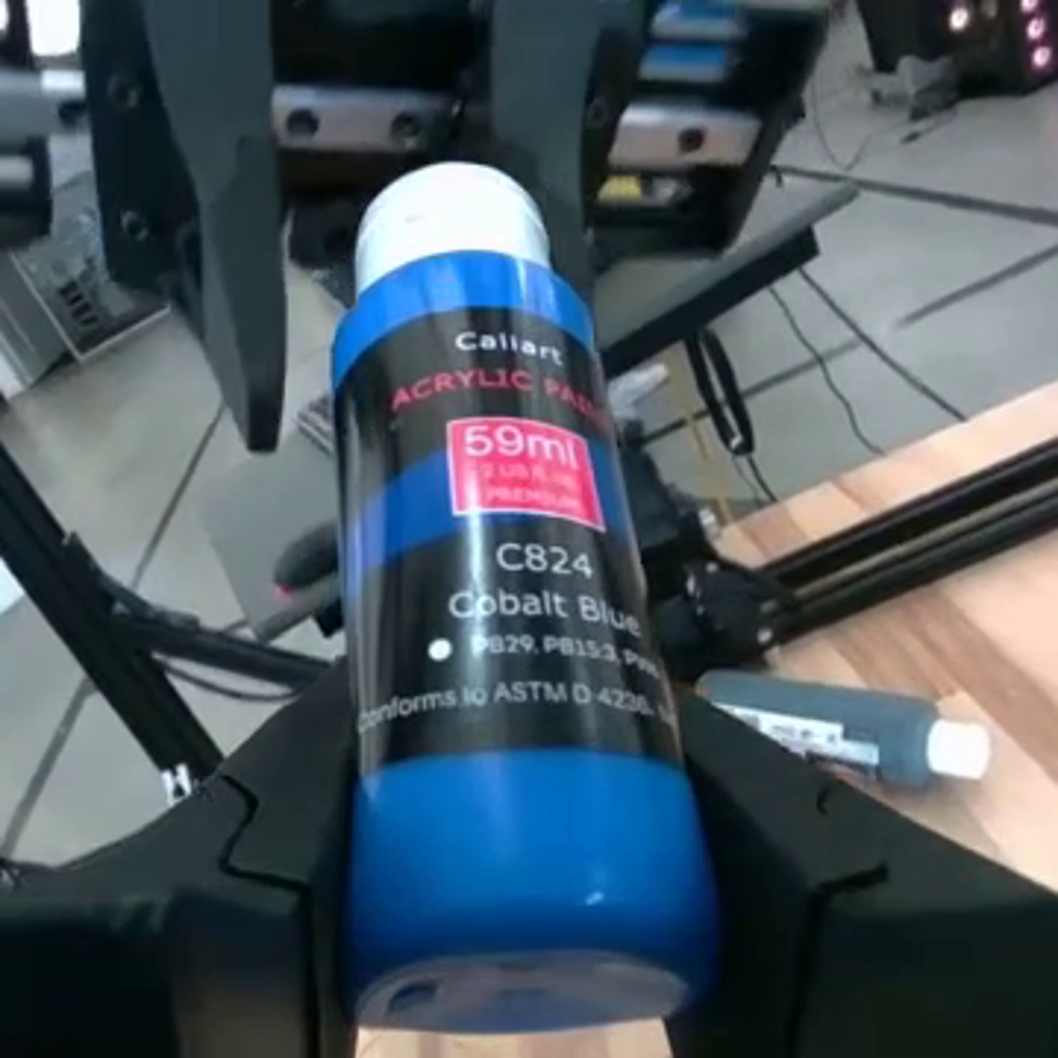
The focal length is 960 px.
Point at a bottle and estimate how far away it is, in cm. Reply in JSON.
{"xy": [533, 906], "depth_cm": 6.6}
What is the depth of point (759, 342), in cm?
322.6
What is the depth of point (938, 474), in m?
0.743
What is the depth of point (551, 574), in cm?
8.2
